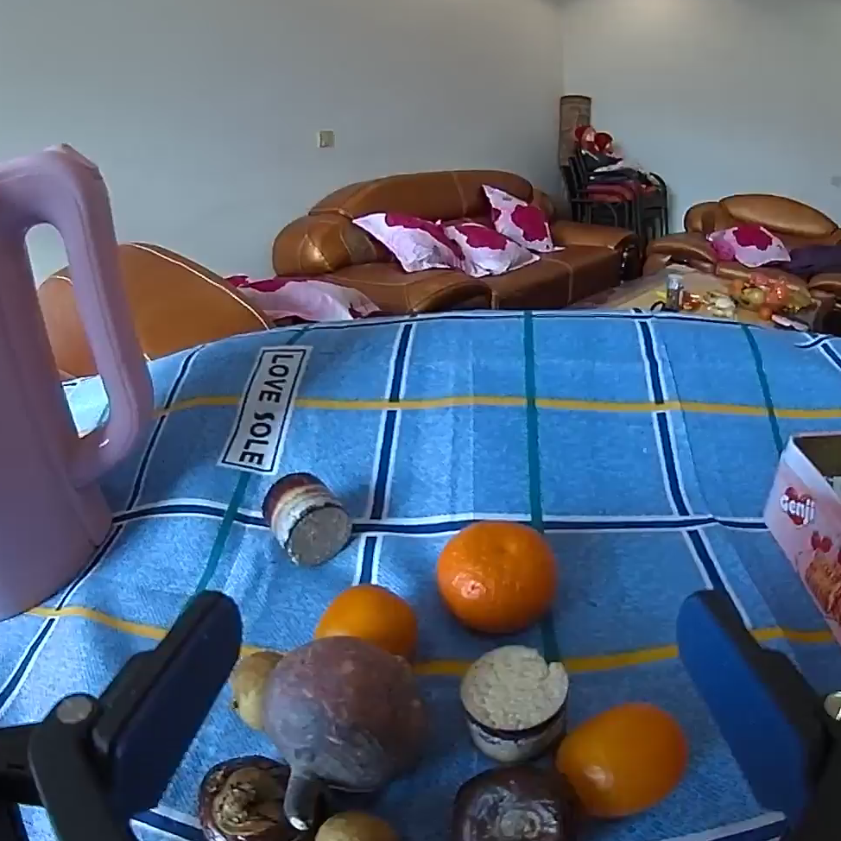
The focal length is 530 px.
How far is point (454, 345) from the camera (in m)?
0.324
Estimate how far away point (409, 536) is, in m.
0.245
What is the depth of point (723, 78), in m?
2.910
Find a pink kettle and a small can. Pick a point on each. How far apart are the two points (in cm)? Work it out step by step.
Pink kettle: pixel (18, 502), depth ≈ 18.9 cm
Small can: pixel (306, 518), depth ≈ 21.8 cm
Offset across the image ≈ 14.7 cm
Depth offset = 21.8 - 18.9 = 2.9 cm
Total distance = sqrt(offset across the image^2 + depth offset^2) = sqrt(14.7^2 + 2.9^2) = 15.0 cm
